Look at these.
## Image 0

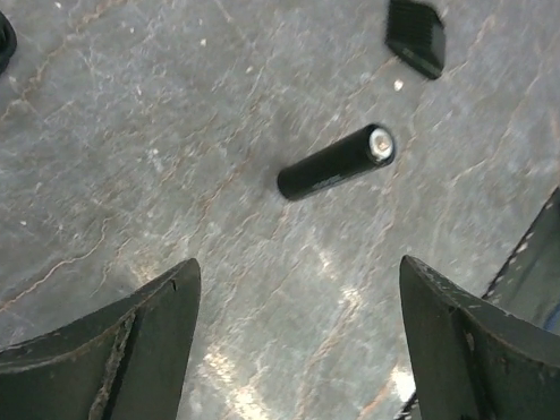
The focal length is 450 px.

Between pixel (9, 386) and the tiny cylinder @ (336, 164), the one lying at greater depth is the tiny cylinder @ (336, 164).
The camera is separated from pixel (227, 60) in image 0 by 23 centimeters.
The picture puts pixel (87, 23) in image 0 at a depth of 19 centimeters.
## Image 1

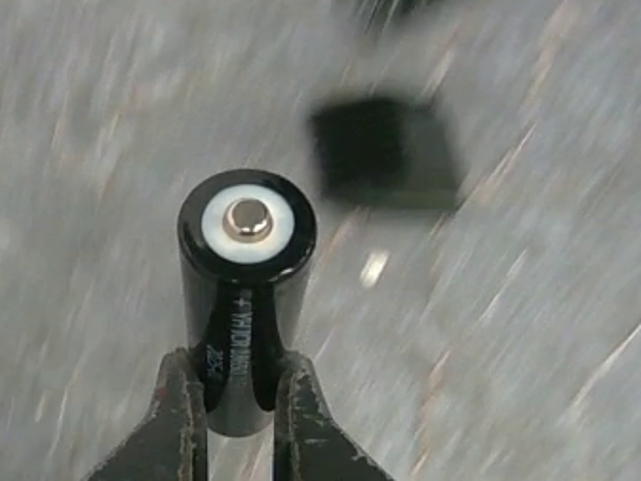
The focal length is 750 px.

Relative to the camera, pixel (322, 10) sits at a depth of 30 centimeters.
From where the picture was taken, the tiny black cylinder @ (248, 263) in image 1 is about 11 centimeters away.
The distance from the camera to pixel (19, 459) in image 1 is 19 centimeters.
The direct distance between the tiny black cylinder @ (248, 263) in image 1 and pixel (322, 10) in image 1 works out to 22 centimeters.
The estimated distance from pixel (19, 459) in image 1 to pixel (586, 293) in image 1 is 19 centimeters.
